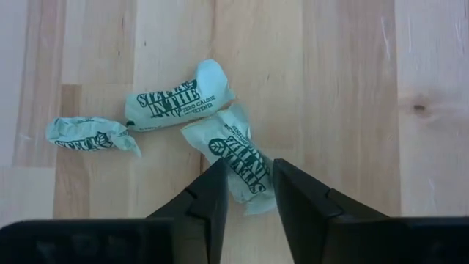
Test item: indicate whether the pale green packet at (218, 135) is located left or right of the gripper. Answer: left
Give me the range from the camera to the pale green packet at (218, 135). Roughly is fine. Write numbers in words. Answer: eleven centimetres
